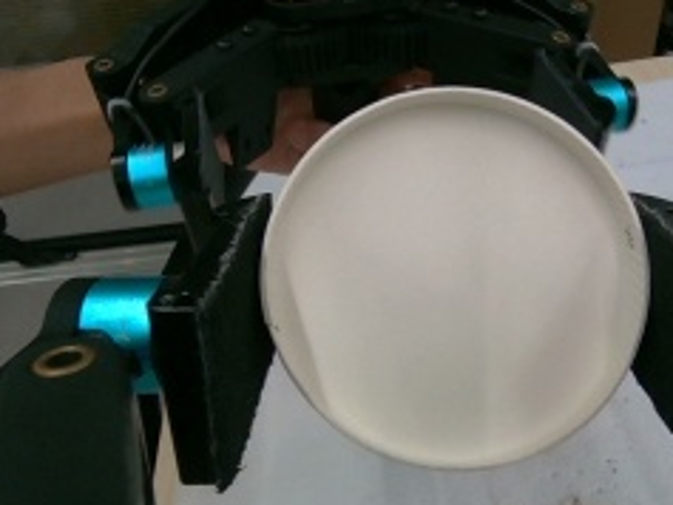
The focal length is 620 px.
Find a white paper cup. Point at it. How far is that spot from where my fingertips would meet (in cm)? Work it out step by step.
Where the fingertips would meet: at (442, 322), depth ≈ 11.2 cm
White paper cup: at (455, 268), depth ≈ 9.5 cm
Ahead = object depth - fingertip depth = 9.5 - 11.2 = -1.7 cm
Right of the fingertips ≈ 0.1 cm
Down from the fingertips ≈ -1.0 cm
Total distance = sqrt(ahead^2 + right^2 + down^2) = sqrt((-1.7)^2 + 0.1^2 + (-1.0)^2) = 2.0 cm
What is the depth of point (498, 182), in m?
0.094
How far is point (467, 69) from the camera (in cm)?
19.1
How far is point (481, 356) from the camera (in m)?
0.095
